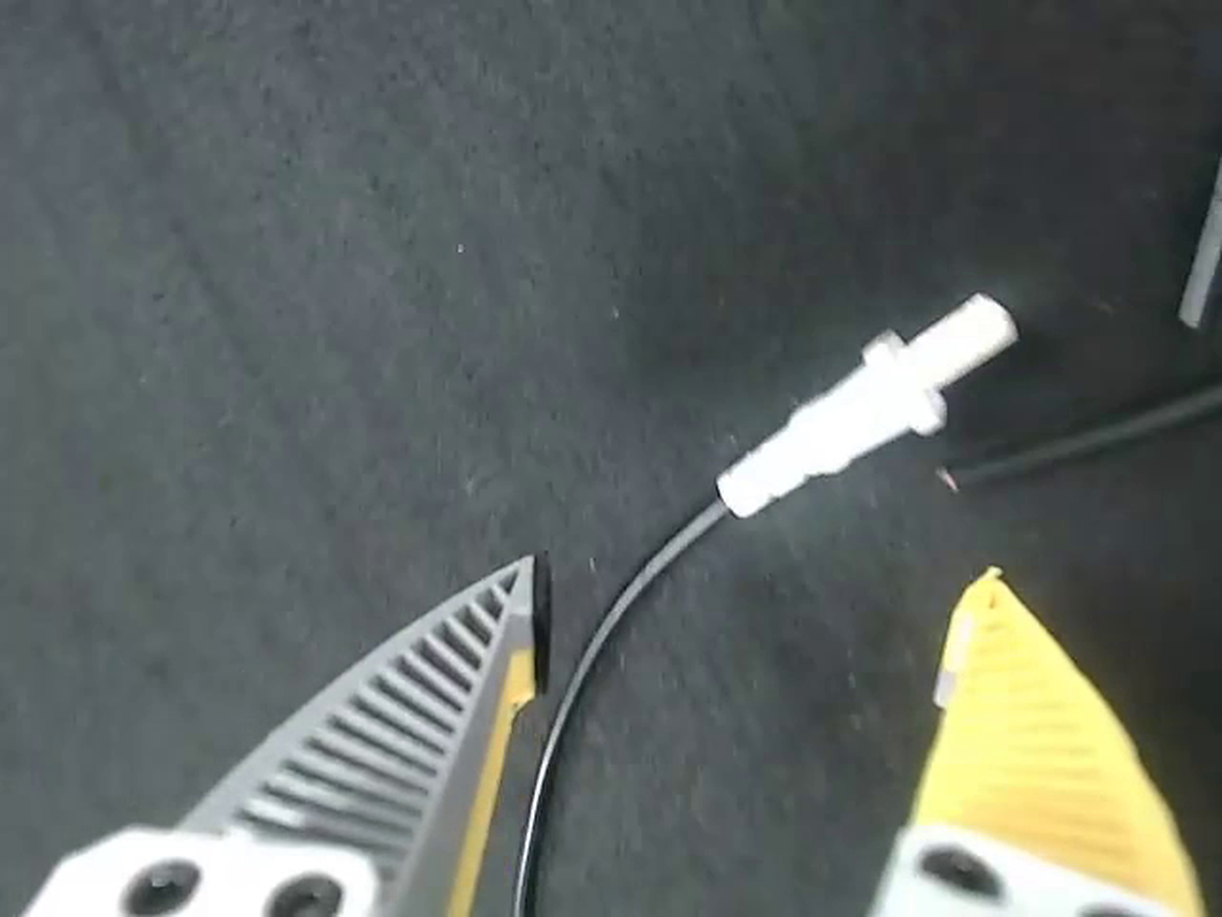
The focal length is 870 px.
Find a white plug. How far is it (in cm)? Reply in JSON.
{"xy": [888, 396], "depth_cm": 12.7}
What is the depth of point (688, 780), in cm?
16.1
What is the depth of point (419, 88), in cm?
14.8
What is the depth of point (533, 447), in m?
0.155
